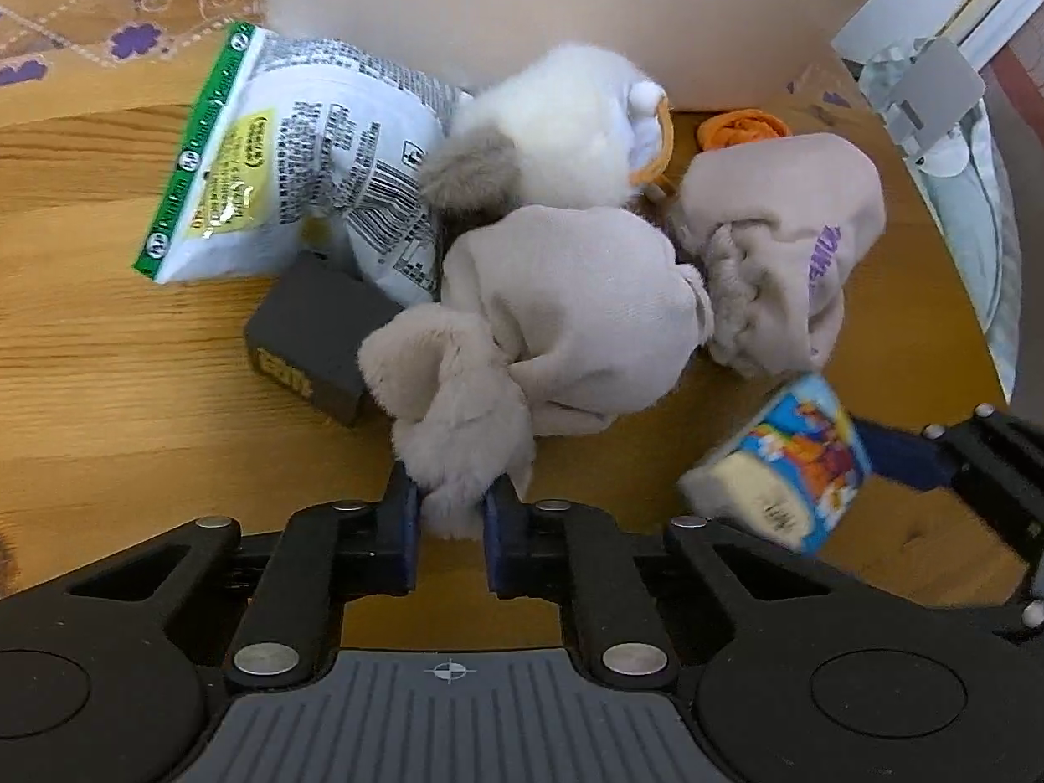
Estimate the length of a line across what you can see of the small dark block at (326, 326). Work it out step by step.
Physical size ≈ 3.9 cm
Edges: (290, 389), (355, 278)
Apparent size = √((355 - 290)² + (389 - 278)²) = 129 px
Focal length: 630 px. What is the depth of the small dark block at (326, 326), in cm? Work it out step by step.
Distance from the camera = focal length · physical size / apparent size = 630 · 3.9 / 129 = 19.0 cm
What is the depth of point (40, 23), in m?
0.228
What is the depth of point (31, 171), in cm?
20.4
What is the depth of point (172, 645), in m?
0.061
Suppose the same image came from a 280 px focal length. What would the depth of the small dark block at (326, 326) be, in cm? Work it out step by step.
Distance from the camera = focal length · physical size / apparent size = 280 · 3.9 / 129 = 8.5 cm
